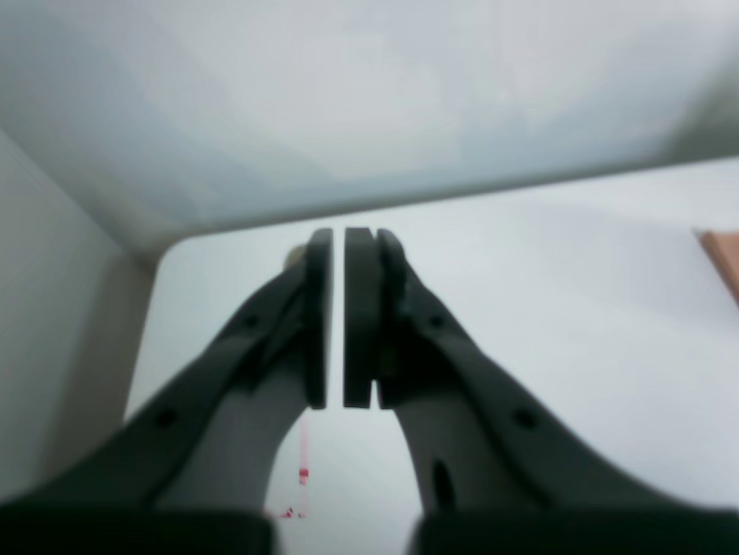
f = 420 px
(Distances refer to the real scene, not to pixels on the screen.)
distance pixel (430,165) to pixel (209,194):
341 millimeters.
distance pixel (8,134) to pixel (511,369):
709 millimeters.
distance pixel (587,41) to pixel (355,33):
266 millimeters.
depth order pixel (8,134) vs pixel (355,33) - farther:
Pixel (8,134).
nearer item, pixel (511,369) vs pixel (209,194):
Pixel (511,369).
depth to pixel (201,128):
552 millimeters.
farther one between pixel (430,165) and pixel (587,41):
Pixel (430,165).
